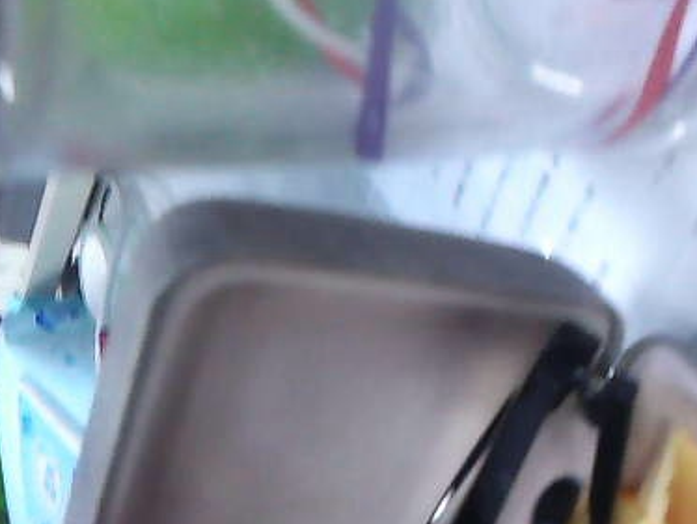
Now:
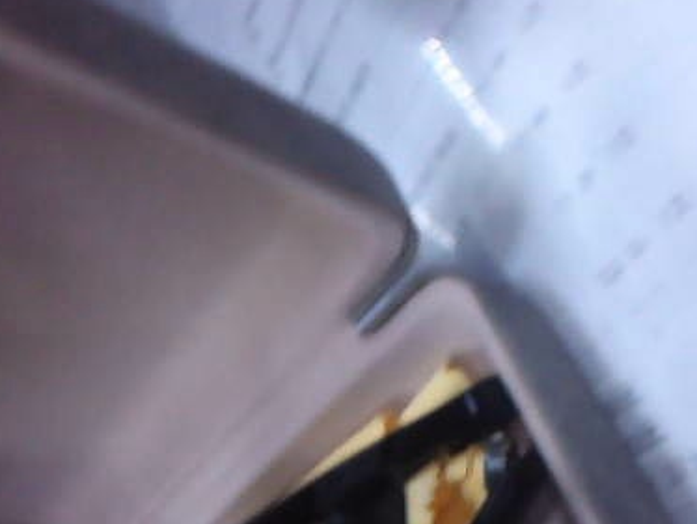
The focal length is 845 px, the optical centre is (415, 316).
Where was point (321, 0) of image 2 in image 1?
[558, 210]
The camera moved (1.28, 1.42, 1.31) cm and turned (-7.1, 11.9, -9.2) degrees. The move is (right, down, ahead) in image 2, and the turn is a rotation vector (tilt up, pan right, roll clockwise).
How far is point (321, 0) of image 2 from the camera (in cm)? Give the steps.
In image 1: (558, 210)
Lens distortion: small
Corrected for the turn = (558, 210) rotated by (7.1, -11.9, 9.2) degrees = (406, 115)
Parallax in y = 115 - 0 = 115 px
Pixels from centre = 115 - 316 = -201 px
Depth = (focal length × move down - pixels from centre × move ahead) / parallax = (845 × 1.42 - (-201) × 1.31) / 115 = (1199.9 - (-263.31)) / 115 = 1463.21 / 115 = 12.7 cm
